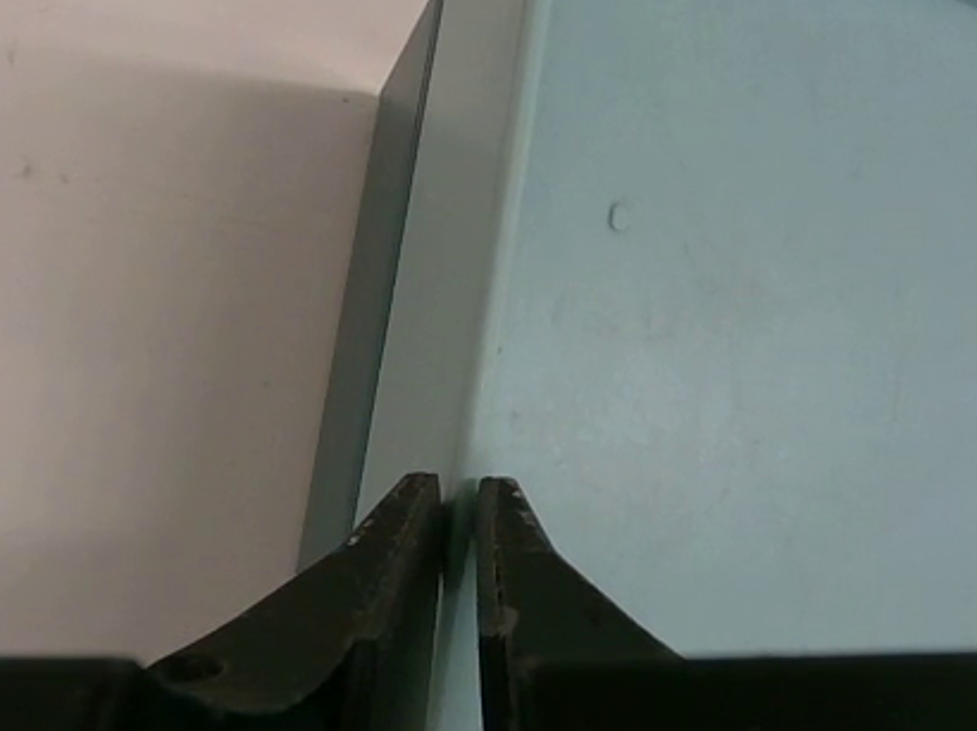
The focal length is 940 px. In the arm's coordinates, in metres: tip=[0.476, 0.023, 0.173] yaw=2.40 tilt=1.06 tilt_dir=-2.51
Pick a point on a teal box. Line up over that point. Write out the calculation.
Teal box: at (861, 289)
Spot straight below the gripper: (472, 498)
Error right in the image ≈ 0.079 m
Error up in the image ≈ 0.041 m
Image right, in the arm's axes = (cos(yaw), sin(yaw)) = (cos(2.40), sin(2.40)) = (-0.737, 0.675)
Image up, in the arm's axes = (-sin(yaw), cos(yaw)) = (-0.675, -0.737)
Move = error right × image right + error up × image up = 0.079 × (-0.737, 0.675) + 0.041 × (-0.675, -0.737) = (-0.086, 0.023) m
New position = tip + move = (0.476, 0.023) + (-0.086, 0.023) = (0.390, 0.046) m
Length of the move = √((-0.086)² + 0.023²) = 0.089 m
Lined up before the move (within 0.02 m)? 0.089 ≥ 0.02, so no
